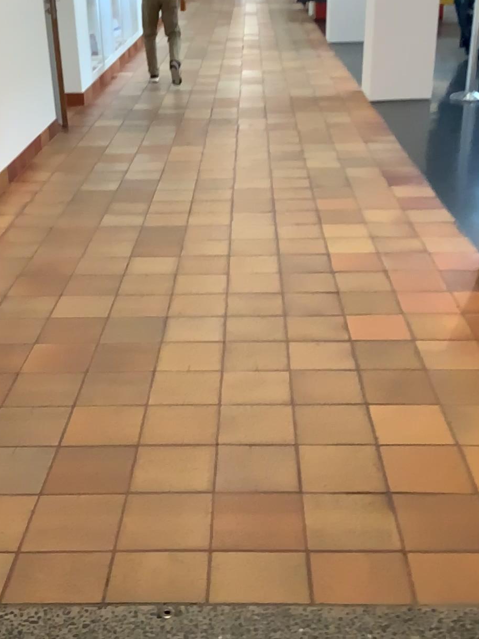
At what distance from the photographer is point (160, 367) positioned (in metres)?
3.09

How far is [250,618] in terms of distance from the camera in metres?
1.98

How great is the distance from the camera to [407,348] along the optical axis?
10.6 feet

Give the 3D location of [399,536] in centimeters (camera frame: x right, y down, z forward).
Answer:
(42, 57, 222)

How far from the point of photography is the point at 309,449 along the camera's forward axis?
2593 mm

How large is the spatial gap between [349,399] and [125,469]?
0.83 meters

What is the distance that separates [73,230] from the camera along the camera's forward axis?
4.58m

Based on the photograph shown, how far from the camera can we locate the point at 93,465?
8.28 feet

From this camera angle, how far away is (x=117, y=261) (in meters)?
4.14

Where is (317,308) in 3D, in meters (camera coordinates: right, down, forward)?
(0.33, -0.05, 3.58)

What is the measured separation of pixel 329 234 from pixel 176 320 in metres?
1.30

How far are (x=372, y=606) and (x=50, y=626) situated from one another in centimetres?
76

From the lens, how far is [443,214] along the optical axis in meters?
4.76

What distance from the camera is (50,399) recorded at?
9.54ft

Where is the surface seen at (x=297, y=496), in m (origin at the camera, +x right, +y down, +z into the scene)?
(0.17, 0.50, 2.38)
